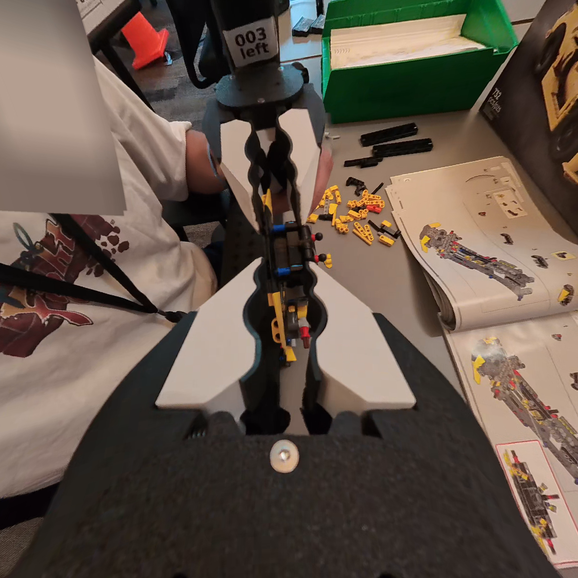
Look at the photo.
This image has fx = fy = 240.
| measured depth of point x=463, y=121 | 45.9 cm |
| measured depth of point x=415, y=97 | 44.4 cm |
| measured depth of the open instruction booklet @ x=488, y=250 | 34.8 cm |
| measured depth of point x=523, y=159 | 40.3 cm |
